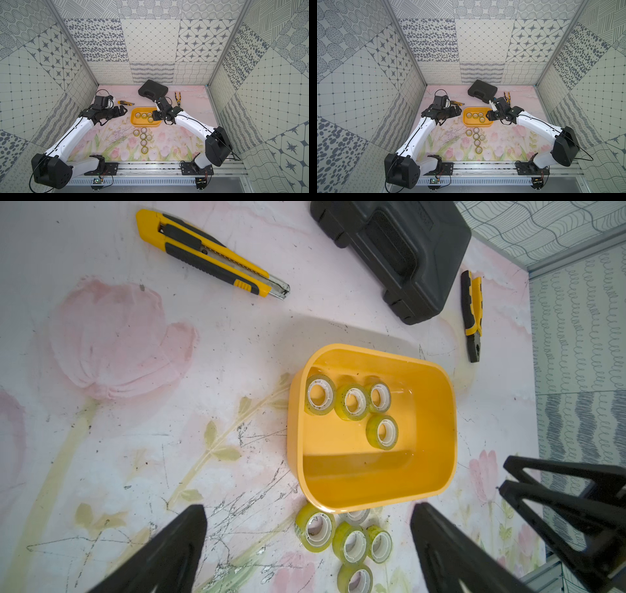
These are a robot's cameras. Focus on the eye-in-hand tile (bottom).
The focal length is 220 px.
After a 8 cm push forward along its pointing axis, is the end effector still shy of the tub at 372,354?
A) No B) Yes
B
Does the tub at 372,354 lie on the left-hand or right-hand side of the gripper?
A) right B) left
A
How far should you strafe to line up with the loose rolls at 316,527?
right by 0.9 cm
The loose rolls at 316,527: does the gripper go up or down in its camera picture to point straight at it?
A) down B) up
A
